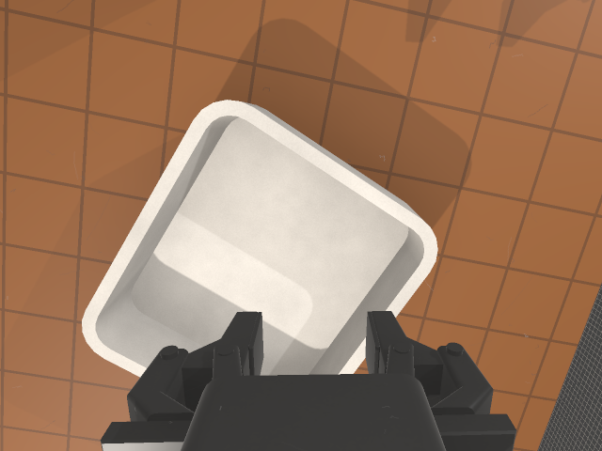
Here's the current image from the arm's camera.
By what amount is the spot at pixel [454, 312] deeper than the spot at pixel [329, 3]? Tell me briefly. 4.1 centimetres, approximately.
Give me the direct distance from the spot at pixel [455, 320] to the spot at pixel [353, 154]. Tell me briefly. Roughly 13.4 centimetres.
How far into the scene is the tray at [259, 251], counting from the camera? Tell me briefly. I'd estimate 26.6 centimetres.
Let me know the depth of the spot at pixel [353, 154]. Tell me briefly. I'd estimate 25.1 centimetres.
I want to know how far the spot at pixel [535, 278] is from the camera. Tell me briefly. Close to 26.3 centimetres.
